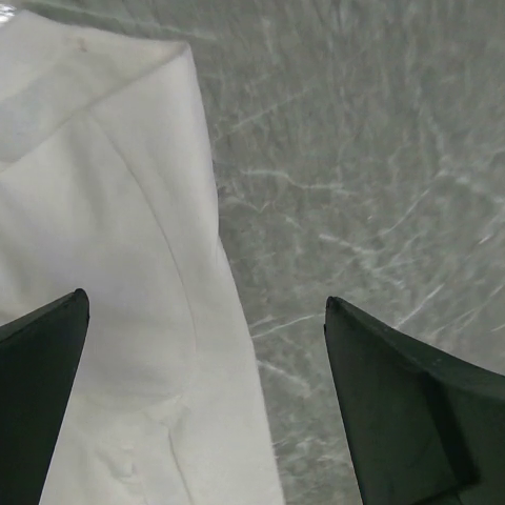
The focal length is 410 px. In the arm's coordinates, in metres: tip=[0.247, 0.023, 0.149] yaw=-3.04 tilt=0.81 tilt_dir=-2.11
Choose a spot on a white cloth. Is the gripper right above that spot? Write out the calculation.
White cloth: pixel (48, 158)
Spot straight below the gripper: (94, 232)
Error right in the picture ~ -0.023 m
Error up in the picture ~ 0.048 m
Picture right, in the arm's axes = (cos(yaw), sin(yaw)) = (cos(-3.04), sin(-3.04)) = (-0.995, -0.101)
Picture up, in the arm's axes = (-sin(yaw), cos(yaw)) = (0.101, -0.995)
Move = error right * picture right + error up * picture up = -0.023 * (-0.995, -0.101) + 0.048 * (0.101, -0.995) = (0.028, -0.045) m
Goal = tip + move = (0.247, 0.023) + (0.028, -0.045) = (0.275, -0.022) m
Length of the move = sqrt(0.028**2 + (-0.045)**2) = 0.053 m
Lined up (within 0.02 m)? 0.053 >= 0.02, so no
